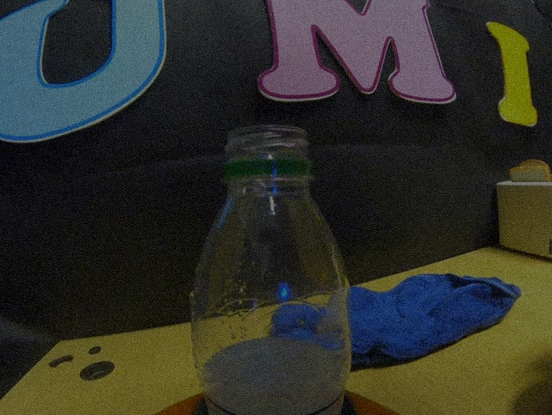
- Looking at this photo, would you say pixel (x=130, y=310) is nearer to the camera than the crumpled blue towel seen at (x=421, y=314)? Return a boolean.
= false
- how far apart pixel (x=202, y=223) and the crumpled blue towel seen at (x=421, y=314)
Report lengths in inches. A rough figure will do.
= 11
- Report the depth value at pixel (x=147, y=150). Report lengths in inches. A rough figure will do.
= 13
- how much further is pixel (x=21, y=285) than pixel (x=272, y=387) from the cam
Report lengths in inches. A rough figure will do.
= 9
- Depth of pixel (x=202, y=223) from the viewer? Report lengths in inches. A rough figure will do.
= 15
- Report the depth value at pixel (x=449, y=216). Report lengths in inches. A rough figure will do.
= 18
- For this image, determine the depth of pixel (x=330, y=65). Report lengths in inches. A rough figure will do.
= 15
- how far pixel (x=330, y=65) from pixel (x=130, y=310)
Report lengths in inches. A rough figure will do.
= 18
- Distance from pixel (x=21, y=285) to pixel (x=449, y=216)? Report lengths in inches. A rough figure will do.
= 26
